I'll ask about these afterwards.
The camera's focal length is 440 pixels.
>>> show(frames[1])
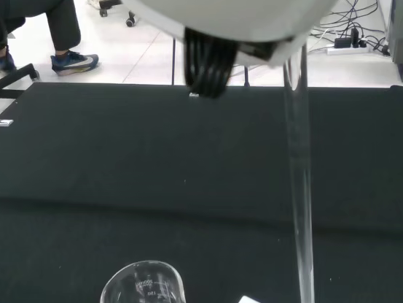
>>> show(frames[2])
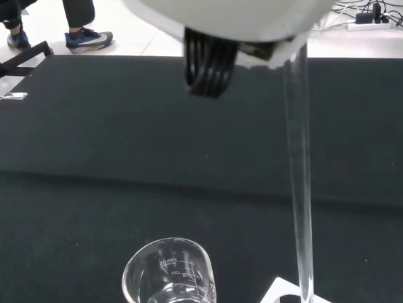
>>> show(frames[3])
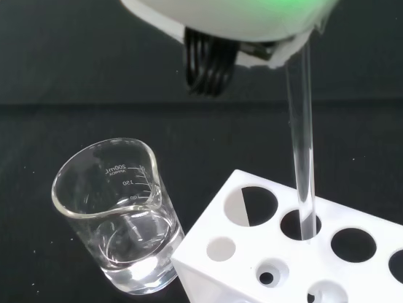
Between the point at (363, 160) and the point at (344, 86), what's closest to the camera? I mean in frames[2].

The point at (363, 160).

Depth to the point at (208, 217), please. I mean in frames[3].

0.25m.

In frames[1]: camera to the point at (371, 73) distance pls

2.34m.

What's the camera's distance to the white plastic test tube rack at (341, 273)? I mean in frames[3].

0.21m.

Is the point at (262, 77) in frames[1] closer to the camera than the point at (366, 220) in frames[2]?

No.

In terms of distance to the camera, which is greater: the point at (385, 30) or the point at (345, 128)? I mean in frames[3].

The point at (385, 30).

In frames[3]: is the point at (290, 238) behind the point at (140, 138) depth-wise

No.

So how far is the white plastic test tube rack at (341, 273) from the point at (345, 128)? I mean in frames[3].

0.22m.

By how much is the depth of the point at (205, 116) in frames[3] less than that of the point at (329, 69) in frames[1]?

1.97m.

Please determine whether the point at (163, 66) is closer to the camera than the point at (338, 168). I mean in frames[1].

No.

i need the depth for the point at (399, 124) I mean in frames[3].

0.39m.

